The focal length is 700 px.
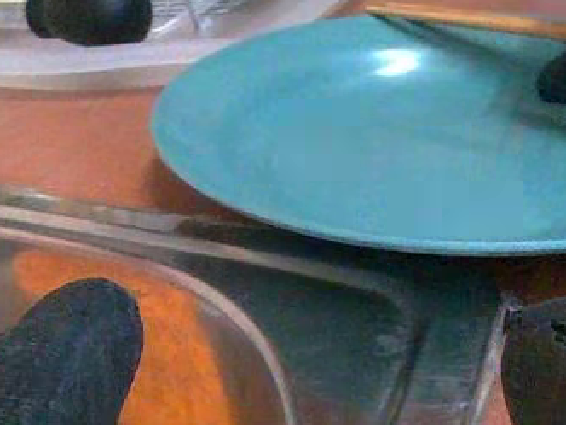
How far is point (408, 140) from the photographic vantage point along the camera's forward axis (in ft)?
1.000

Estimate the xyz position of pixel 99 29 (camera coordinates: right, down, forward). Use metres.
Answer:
(-0.105, -0.103, 0.397)

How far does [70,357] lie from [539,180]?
0.230m

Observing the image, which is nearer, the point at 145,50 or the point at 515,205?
the point at 515,205

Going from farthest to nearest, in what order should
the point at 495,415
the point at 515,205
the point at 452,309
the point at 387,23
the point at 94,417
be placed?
1. the point at 387,23
2. the point at 515,205
3. the point at 452,309
4. the point at 495,415
5. the point at 94,417

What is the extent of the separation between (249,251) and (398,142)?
98 millimetres

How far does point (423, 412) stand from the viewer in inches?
6.95

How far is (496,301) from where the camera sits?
0.214 meters

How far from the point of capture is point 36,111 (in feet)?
1.303

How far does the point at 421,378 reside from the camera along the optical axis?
18.7 centimetres

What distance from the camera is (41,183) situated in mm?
316

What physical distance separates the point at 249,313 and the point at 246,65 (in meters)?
0.163

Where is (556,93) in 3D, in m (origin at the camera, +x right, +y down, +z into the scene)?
(0.117, -0.050, 0.301)

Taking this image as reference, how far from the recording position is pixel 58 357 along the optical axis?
0.074 metres

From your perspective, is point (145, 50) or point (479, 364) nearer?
point (479, 364)

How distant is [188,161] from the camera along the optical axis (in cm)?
25.6

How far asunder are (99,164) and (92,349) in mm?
256

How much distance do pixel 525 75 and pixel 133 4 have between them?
0.218 meters

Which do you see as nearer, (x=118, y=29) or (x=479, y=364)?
(x=479, y=364)

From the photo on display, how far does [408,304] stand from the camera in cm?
21.5

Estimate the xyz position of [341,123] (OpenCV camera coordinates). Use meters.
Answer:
(0.027, -0.040, 0.324)

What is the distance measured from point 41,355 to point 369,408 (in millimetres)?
122

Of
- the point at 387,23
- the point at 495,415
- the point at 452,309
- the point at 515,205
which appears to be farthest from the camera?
the point at 387,23
